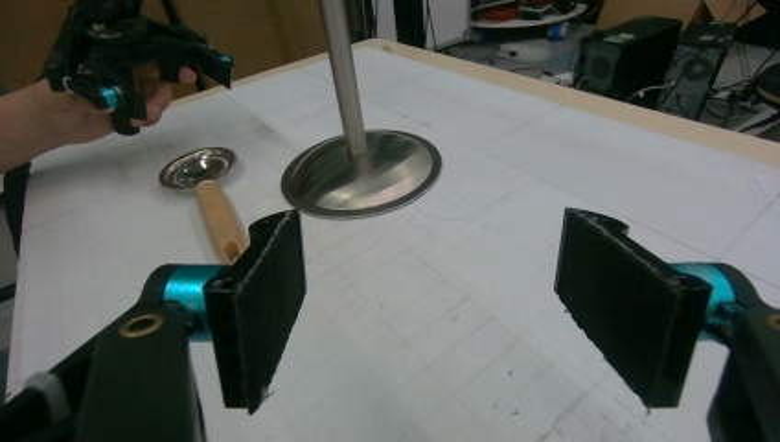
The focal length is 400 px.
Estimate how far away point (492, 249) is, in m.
0.27
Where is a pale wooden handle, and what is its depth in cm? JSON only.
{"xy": [223, 223], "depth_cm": 30.1}
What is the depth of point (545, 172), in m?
0.33
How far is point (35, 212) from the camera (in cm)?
38.3
